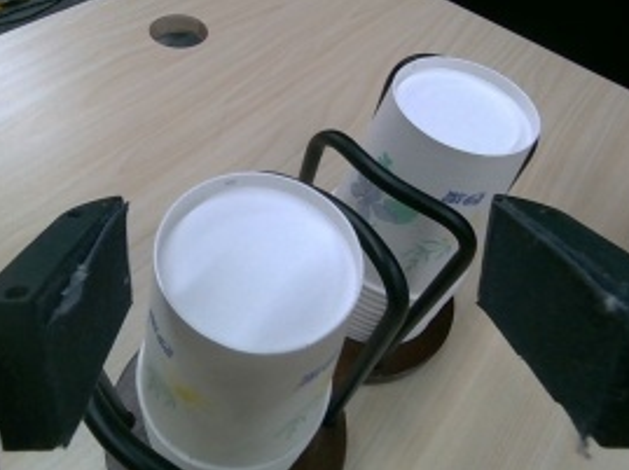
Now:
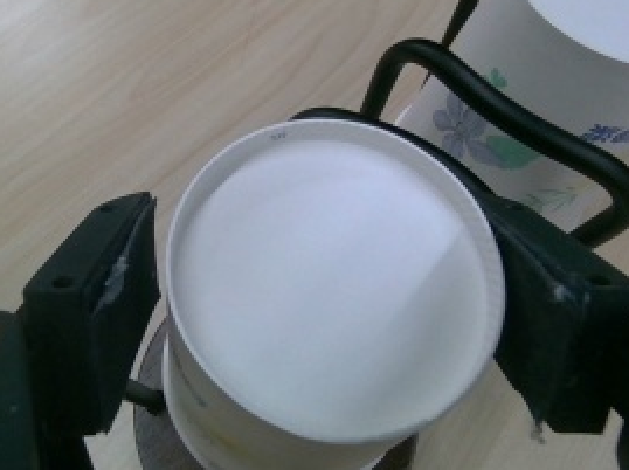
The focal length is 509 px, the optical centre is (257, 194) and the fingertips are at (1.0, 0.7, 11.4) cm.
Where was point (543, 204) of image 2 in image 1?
[428, 253]
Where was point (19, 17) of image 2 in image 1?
[26, 105]
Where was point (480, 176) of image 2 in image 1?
[374, 227]
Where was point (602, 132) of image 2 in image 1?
[454, 196]
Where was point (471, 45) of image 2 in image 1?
[372, 137]
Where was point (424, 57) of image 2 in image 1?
[336, 142]
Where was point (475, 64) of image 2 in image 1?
[371, 149]
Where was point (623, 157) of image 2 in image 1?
[465, 214]
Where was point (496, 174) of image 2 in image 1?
[392, 228]
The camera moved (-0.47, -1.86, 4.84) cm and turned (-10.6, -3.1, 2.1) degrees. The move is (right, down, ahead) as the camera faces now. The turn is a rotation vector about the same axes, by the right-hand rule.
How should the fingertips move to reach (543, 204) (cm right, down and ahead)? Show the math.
Match in image 1: (428, 253)
Lens distortion: small
Corrected for the turn = (428, 253) rotated by (10.6, 3.1, -2.1) degrees = (459, 152)
Disparity in x = 459 - 543 = -84 px
Pixels from centre = 459 - 257 = 202 px
Depth = (focal length * move right - pixels from centre * move ahead) / disparity = (509 * (-0.47) - 202 * 4.84) / (-84) = (-239.23 - 977.68) / (-84) = -1216.91 / (-84) = 14.5 cm
Right of the camera = (x - centre x) * depth / focal length = (543 - 257) * 14.5 / 509 = 8.1 cm
Down from the camera = (y - centre y) * depth / focal length = (204 - 194) * 14.5 / 509 = 0.3 cm
From the fingertips = (right, down, depth) - fingertips = (8.1, 0.3, 14.5) - (1.0, 0.7, 11.4) = (7.1, -0.4, 3.1) cm
Between the fingers? no
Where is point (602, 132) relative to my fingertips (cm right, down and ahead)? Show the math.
Match in image 1: (454, 196)
Lens distortion: small
Corrected for the turn = (454, 196) rotated by (10.6, 3.1, -2.1) degrees = (489, 92)
Disparity in x = 489 - 602 = -113 px
Pixels from centre = 489 - 257 = 232 px
Depth = (focal length * move right - pixels from centre * move ahead) / disparity = (509 * (-0.47) - 232 * 4.84) / (-113) = (-239.23 - 1122.88) / (-113) = -1362.11 / (-113) = 12.1 cm
Right of the camera = (x - centre x) * depth / focal length = (602 - 257) * 12.1 / 509 = 8.2 cm
Down from the camera = (y - centre y) * depth / focal length = (132 - 194) * 12.1 / 509 = -1.5 cm
From the fingertips = (right, down, depth) - fingertips = (8.2, -1.5, 12.1) - (1.0, 0.7, 11.4) = (7.2, -2.2, 0.7) cm
Between the fingers? no
